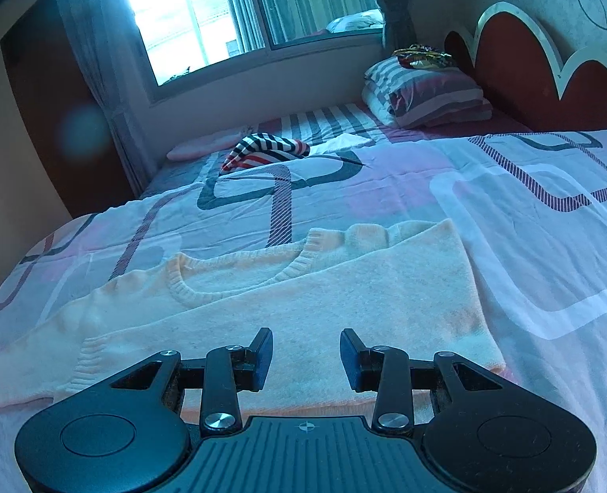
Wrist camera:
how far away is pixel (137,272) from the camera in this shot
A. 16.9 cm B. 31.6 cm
B. 31.6 cm
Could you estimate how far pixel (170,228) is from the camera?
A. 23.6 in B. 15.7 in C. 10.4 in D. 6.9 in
B. 15.7 in
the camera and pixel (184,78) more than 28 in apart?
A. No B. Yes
B. Yes
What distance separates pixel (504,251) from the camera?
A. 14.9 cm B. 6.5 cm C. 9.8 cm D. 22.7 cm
D. 22.7 cm
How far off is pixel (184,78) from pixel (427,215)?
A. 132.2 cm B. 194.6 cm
B. 194.6 cm
